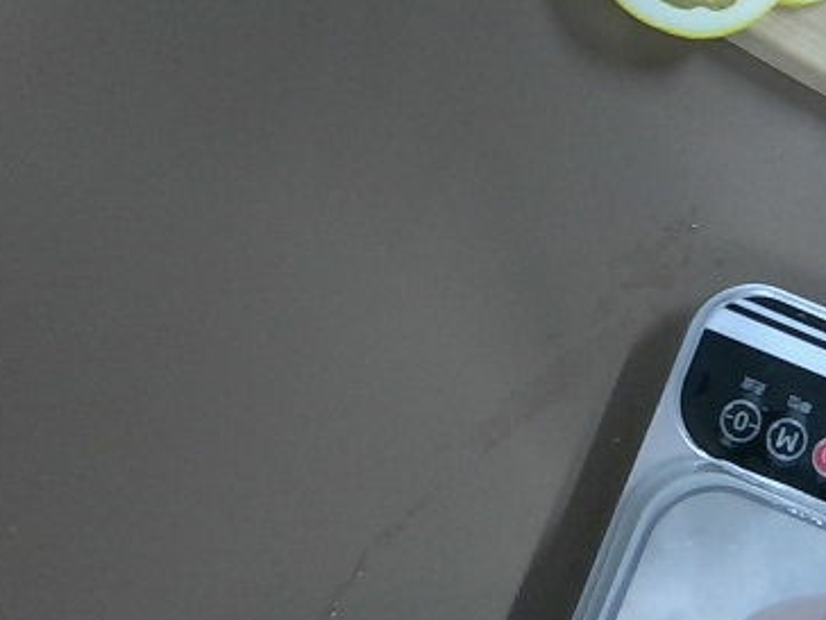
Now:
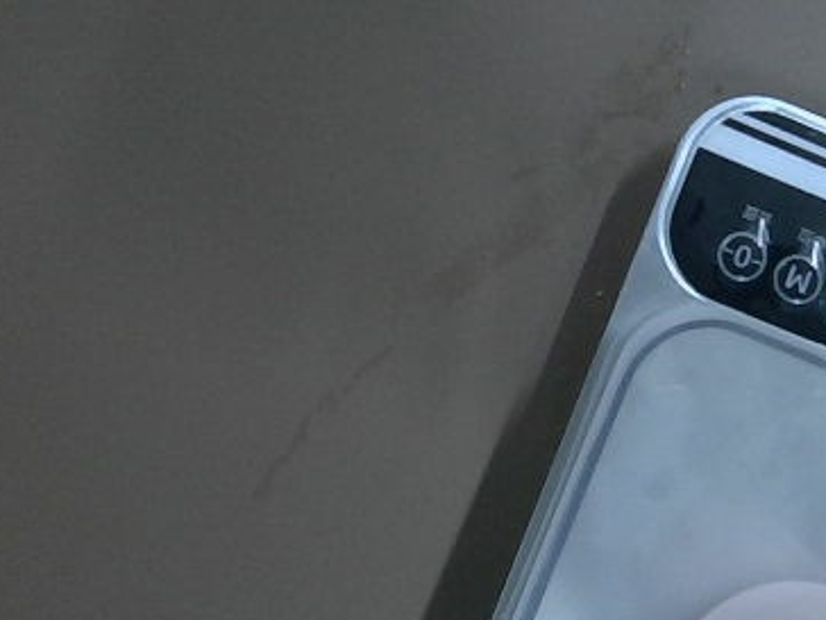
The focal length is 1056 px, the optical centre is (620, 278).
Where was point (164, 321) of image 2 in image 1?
[244, 468]
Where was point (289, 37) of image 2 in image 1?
[353, 220]
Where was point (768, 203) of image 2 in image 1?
[763, 375]
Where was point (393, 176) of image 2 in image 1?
[442, 340]
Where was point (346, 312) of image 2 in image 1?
[400, 459]
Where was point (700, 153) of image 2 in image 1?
[706, 333]
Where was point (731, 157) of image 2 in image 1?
[733, 336]
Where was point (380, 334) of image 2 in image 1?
[429, 478]
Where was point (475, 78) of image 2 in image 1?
[513, 255]
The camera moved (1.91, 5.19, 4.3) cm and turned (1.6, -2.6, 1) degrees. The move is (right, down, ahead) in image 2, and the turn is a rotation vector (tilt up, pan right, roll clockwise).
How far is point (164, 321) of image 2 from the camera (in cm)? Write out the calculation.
In image 1: (244, 468)
Lens distortion: small
With the camera's turn undone = (244, 468) rotated by (-1.6, 2.6, -1) degrees = (299, 502)
Disparity in y = 502 - 321 = 181 px
Pixels from centre = 502 - 278 = 224 px
Depth = (focal length * move down - pixels from centre * move ahead) / disparity = (1056 * 5.19 - 224 * 4.3) / 181 = (5480.64 - 963.2) / 181 = 4517.44 / 181 = 25.0 cm
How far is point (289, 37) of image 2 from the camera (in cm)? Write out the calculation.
In image 1: (353, 220)
Lens distortion: small
With the camera's turn undone = (353, 220) rotated by (-1.6, 2.6, -1) degrees = (403, 254)
Disparity in y = 254 - 37 = 217 px
Pixels from centre = 254 - 278 = -24 px
Depth = (focal length * move down - pixels from centre * move ahead) / disparity = (1056 * 5.19 - (-24) * 4.3) / 217 = (5480.64 - (-103.2)) / 217 = 5583.84 / 217 = 25.7 cm
